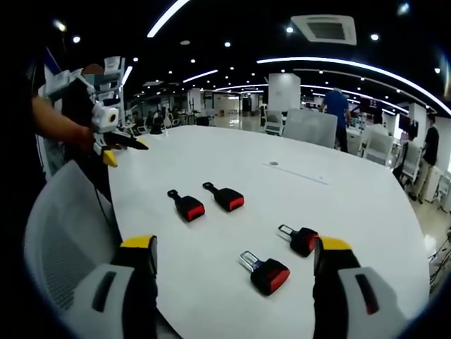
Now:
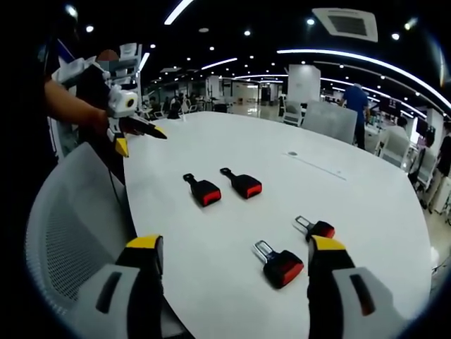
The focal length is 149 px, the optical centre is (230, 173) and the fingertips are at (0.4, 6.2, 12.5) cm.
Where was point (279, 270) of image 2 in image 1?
[265, 278]
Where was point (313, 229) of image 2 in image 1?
[296, 236]
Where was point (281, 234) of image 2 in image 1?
[265, 243]
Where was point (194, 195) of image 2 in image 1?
[179, 210]
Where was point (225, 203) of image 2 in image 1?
[208, 217]
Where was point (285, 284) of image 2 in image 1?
[272, 291]
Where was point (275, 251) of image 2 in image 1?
[260, 260]
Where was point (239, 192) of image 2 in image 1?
[222, 205]
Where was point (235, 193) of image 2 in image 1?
[218, 206]
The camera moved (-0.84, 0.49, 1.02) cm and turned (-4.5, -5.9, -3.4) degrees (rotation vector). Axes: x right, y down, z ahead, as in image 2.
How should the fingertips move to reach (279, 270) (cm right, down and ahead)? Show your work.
In image 1: (265, 278)
Lens distortion: too large to triangulate
Depth by eye ≈ 16.5 cm
Right of the camera ≈ 6.7 cm
Down from the camera ≈ 13.4 cm
Offset = (right, down, depth) - fingertips = (6.7, 13.4, 16.5) - (0.4, 6.2, 12.5) = (6.3, 7.2, 4.0) cm
Would the fingertips close on that exact spot? no
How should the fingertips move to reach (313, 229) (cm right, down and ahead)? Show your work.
In image 1: (296, 236)
Lens distortion: too large to triangulate
Depth by eye ≈ 22.6 cm
Right of the camera ≈ 15.0 cm
Down from the camera ≈ 10.2 cm
Offset = (right, down, depth) - fingertips = (15.0, 10.2, 22.6) - (0.4, 6.2, 12.5) = (14.6, 4.0, 10.1) cm
Would the fingertips close on that exact spot? no
